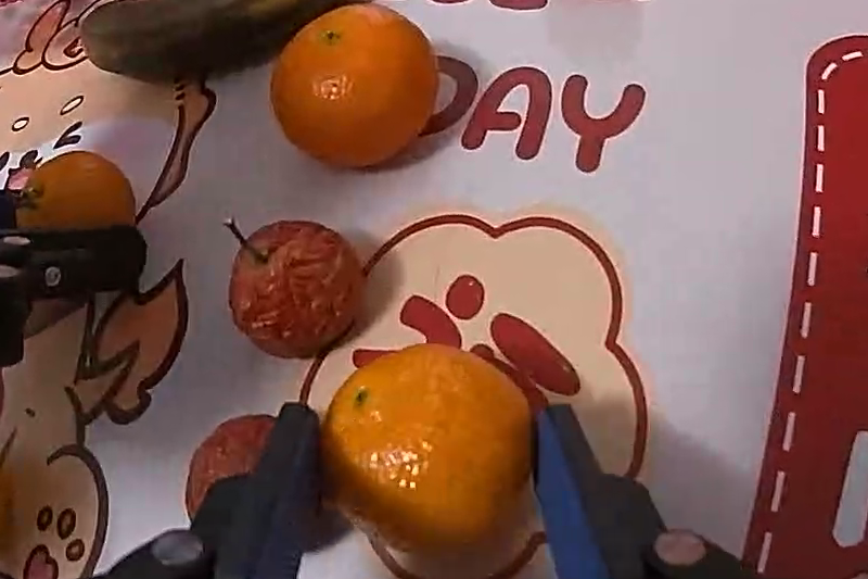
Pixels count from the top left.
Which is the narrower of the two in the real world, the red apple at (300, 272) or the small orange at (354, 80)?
red apple
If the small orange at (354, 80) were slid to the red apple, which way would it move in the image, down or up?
down
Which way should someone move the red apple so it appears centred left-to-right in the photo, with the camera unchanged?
right
